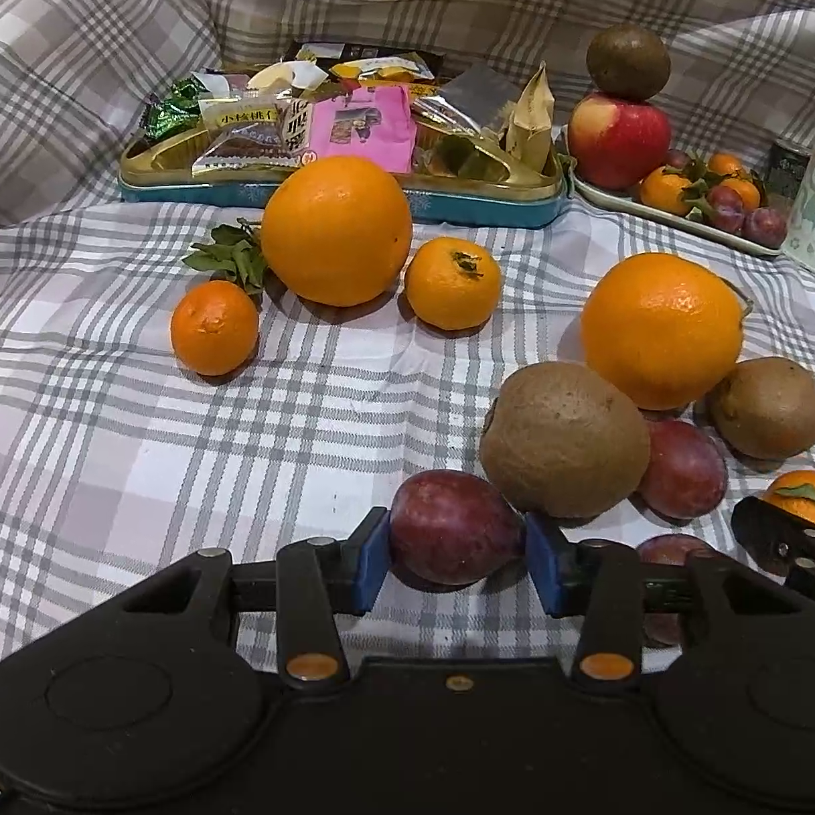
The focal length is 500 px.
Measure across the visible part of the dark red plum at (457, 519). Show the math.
Actual span: about 3.8 cm
Opposite edges: (457, 471), (457, 588)
Span in pixels = 588 - 471 = 117 px
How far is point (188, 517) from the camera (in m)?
0.160
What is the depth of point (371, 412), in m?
0.199
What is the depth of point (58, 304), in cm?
20.6
